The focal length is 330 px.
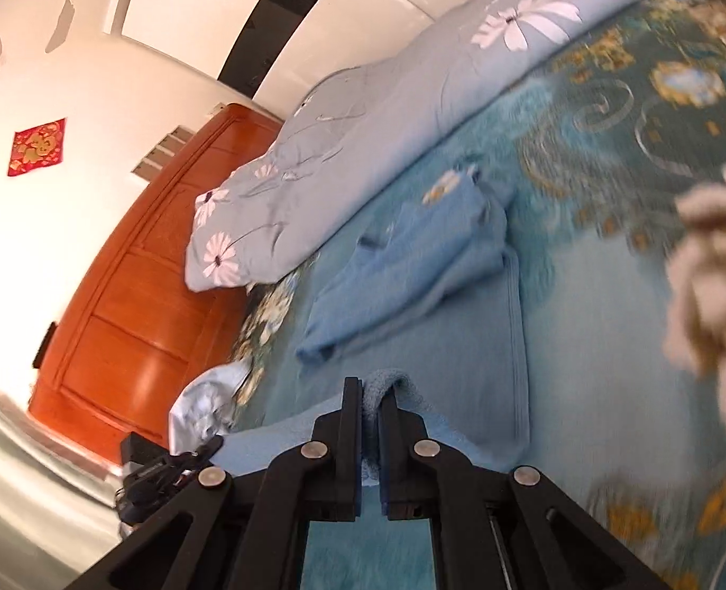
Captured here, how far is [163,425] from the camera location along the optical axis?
2.616 ft

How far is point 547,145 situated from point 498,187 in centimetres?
7.0

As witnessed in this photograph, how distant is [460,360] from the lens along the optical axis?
0.234 metres

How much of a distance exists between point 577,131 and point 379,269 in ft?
0.859

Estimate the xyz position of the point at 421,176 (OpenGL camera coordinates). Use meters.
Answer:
(0.089, 0.181, -0.465)

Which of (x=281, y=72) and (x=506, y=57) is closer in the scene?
(x=506, y=57)

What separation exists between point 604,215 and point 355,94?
115.2cm

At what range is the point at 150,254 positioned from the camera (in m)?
0.964

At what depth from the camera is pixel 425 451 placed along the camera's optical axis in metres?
0.076

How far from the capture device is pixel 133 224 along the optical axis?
3.185ft

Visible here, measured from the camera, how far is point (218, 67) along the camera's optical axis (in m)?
1.506

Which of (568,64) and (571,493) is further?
(568,64)

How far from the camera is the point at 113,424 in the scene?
697 mm

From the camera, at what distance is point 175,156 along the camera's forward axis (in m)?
1.176

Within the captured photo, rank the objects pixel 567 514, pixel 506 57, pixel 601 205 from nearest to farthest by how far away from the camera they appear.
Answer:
pixel 567 514 < pixel 601 205 < pixel 506 57

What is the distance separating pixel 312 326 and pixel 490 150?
1.038 feet

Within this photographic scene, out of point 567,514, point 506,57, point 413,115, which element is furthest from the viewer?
point 413,115

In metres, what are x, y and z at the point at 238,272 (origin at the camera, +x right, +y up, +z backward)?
(-0.349, 0.065, -0.859)

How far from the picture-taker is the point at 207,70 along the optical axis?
152.4cm

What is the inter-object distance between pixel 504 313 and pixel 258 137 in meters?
1.592

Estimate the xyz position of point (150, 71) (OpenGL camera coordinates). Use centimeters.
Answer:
(-132.5, 141.5, -133.0)

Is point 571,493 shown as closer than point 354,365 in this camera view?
Yes

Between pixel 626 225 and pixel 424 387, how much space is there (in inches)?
7.72
